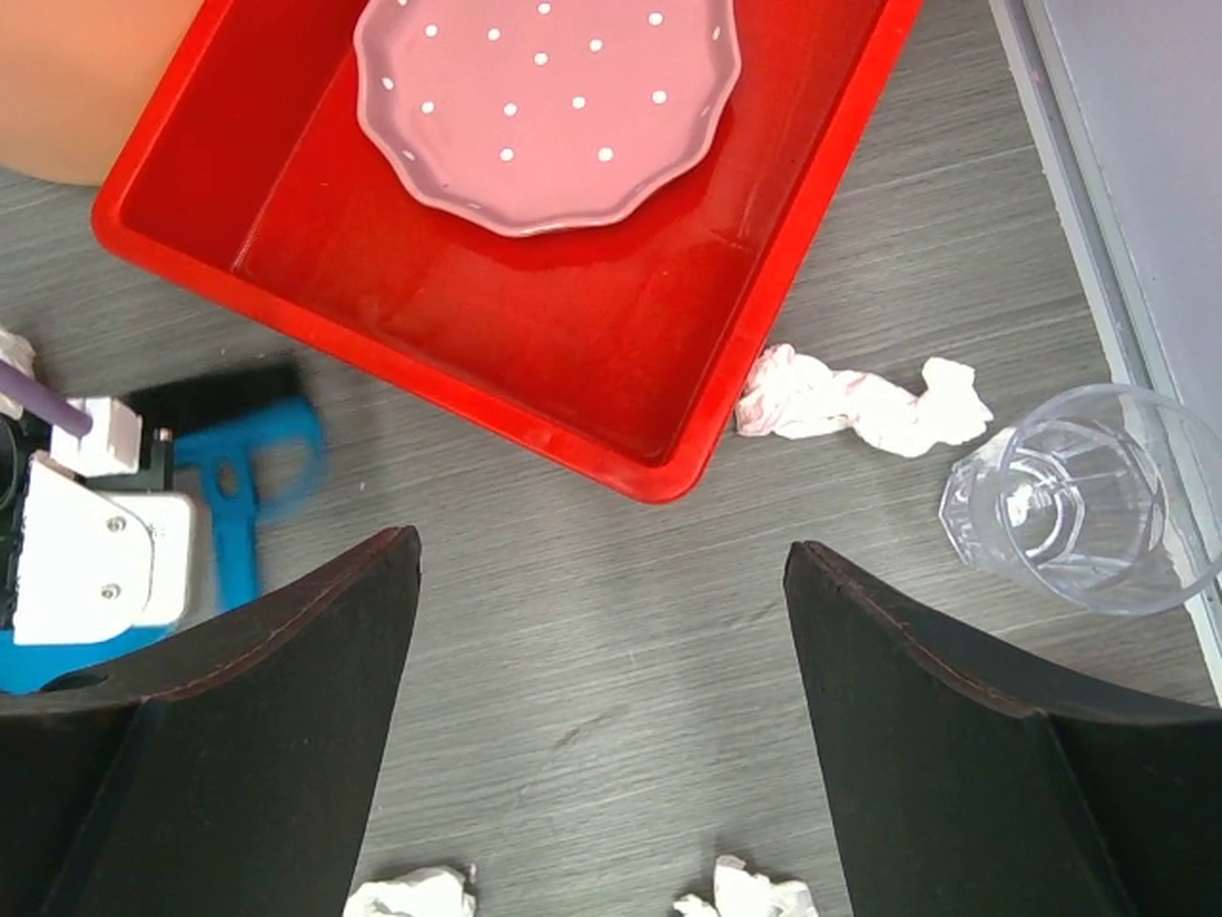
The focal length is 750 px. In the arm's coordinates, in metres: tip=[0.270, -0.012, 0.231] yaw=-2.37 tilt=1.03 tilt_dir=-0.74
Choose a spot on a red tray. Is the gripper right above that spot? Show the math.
Red tray: pixel (596, 344)
Spot straight below the gripper: (654, 565)
Gap right in the image ≈ -0.028 m
Gap up in the image ≈ 0.109 m
Image right, in the arm's axes = (cos(yaw), sin(yaw)) = (cos(-2.37), sin(-2.37)) = (-0.717, -0.697)
Image up, in the arm's axes = (-sin(yaw), cos(yaw)) = (0.697, -0.717)
Move = gap right · image right + gap up · image up = -0.028 · (-0.717, -0.697) + 0.109 · (0.697, -0.717) = (0.096, -0.059) m
New position = tip + move = (0.270, -0.012) + (0.096, -0.059) = (0.366, -0.071) m
Distance to move = √(0.096² + (-0.059)²) = 0.113 m
Lined up (within 0.02 m)? 0.113 ≥ 0.02, so no
